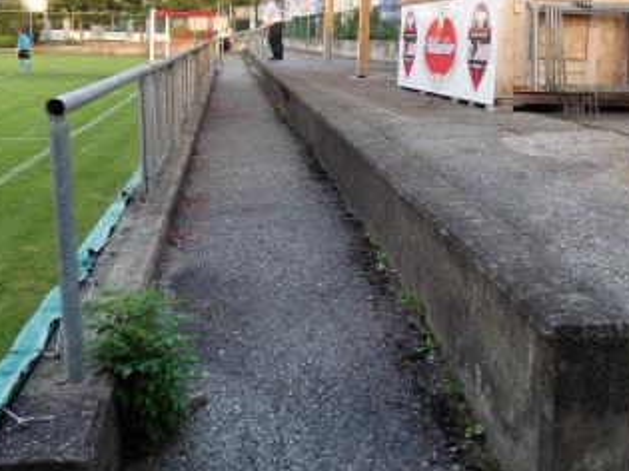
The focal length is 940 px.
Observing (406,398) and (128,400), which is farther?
(406,398)

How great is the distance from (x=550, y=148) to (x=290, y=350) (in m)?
5.24

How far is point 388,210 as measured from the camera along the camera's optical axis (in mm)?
5812

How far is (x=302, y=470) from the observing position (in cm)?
343

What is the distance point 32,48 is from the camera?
5324 centimetres

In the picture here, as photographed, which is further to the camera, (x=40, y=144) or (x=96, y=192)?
(x=40, y=144)

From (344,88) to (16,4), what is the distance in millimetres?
65730

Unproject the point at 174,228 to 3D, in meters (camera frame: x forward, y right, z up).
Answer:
(7.13, -1.07, 0.05)

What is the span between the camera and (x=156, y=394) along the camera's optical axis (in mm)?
3319

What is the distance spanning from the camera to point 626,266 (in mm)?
5030

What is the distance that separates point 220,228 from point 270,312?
2156mm

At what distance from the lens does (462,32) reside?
13.2 meters

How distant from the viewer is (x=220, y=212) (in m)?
7.76

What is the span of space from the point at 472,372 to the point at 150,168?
4.33 m

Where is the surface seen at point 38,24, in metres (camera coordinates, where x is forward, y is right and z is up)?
(62.56, -18.60, 14.22)

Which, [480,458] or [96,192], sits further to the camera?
[96,192]

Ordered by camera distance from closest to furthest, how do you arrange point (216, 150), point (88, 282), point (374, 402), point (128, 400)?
1. point (128, 400)
2. point (374, 402)
3. point (88, 282)
4. point (216, 150)

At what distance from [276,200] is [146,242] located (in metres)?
2.64

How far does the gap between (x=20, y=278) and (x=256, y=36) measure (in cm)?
3794

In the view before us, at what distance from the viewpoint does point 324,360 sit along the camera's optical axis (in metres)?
4.43

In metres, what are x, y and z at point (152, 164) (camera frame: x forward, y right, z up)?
(7.53, -1.31, 0.57)

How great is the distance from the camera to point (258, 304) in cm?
525

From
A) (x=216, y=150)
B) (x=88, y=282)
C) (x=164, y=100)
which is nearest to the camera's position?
(x=88, y=282)
